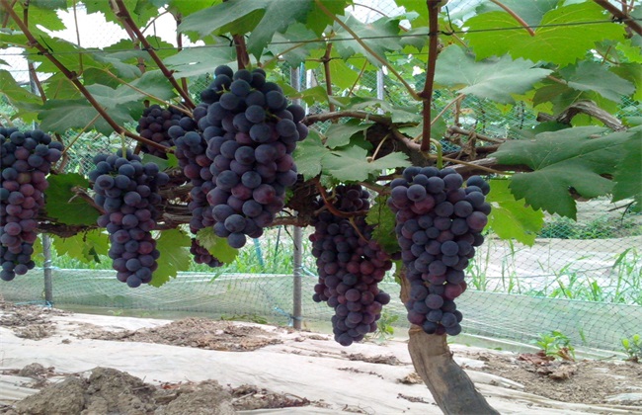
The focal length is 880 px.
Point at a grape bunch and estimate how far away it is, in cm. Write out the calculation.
Position in the image: (249, 151)
Opposite edges: (241, 246), (253, 70)
Span in the image = √((253 − 241)² + (246 − 70)²) = 176 px
True span ≈ 22.3 cm
Distance = focal length × true span ÷ span in the image = 880 × 22.3 ÷ 176 = 111.5 cm
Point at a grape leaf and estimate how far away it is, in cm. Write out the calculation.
Position in the image: (563, 166)
Opposite edges: (511, 179), (625, 151)
Span in the image = √((625 − 511)² + (179 − 151)²) = 117 px
True span ≈ 16.1 cm
Distance = focal length × true span ÷ span in the image = 880 × 16.1 ÷ 117 = 121.1 cm
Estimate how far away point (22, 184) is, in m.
1.434
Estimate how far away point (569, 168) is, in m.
1.197
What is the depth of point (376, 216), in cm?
136.3
